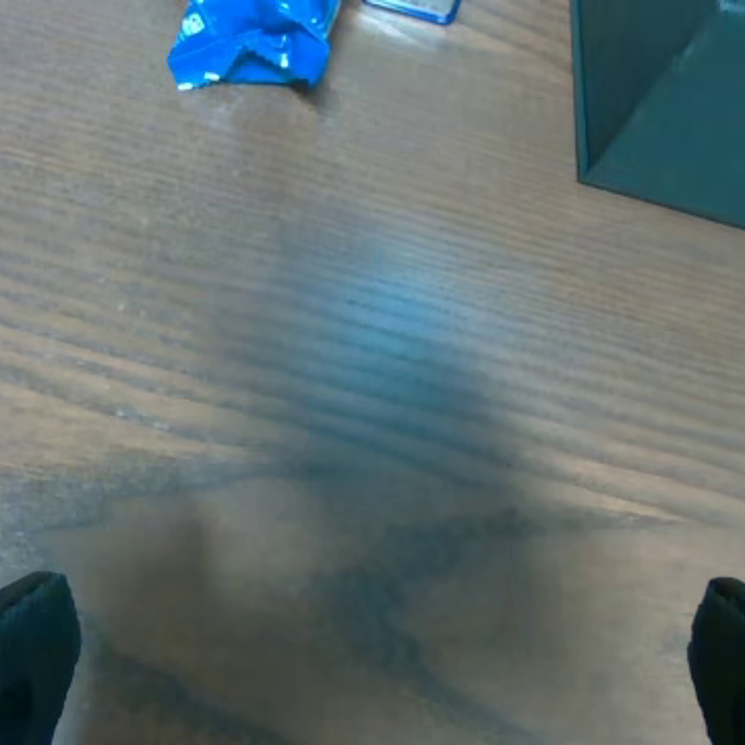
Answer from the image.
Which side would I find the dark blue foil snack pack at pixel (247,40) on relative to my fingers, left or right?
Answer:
left
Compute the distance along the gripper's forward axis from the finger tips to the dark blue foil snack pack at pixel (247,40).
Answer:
~7.3 in
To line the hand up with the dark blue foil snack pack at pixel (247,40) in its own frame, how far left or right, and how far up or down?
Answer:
left by 1.8 in, then up by 2.9 in
